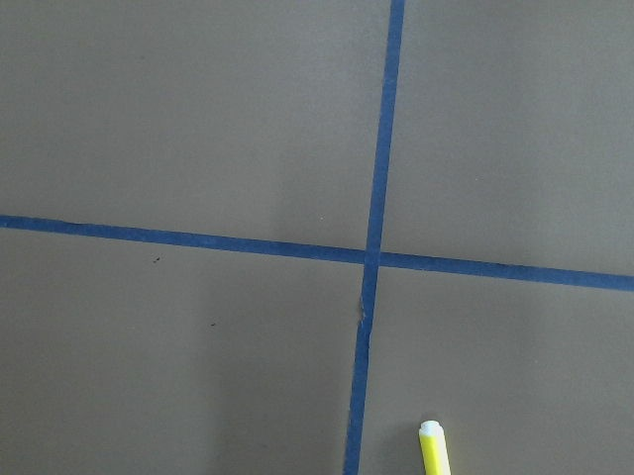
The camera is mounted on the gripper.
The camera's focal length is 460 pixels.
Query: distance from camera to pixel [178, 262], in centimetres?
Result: 34.0 centimetres.
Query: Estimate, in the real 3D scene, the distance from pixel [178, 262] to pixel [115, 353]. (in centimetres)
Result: 8.2 centimetres.
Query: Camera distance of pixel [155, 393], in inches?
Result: 13.1 inches.
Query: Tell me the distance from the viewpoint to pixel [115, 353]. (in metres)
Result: 0.339 metres.
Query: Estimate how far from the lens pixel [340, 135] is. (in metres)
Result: 0.337 metres.
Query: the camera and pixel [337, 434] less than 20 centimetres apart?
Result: No.
